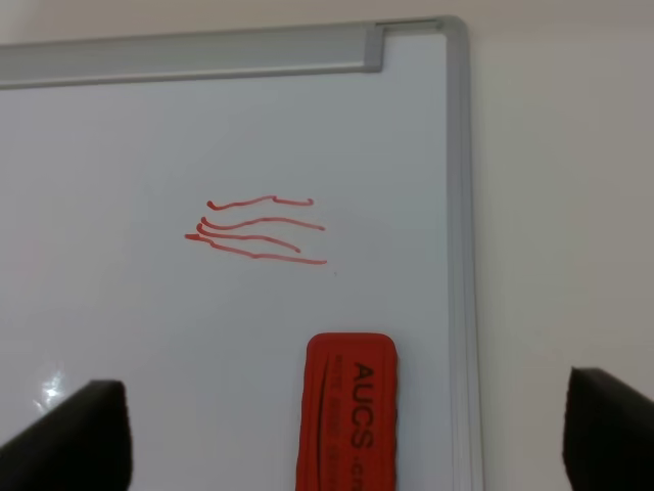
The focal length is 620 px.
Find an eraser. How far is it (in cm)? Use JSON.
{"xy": [348, 408], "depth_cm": 38.1}
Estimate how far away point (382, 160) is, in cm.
48.3
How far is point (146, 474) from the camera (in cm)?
41.1
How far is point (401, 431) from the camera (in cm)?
39.4
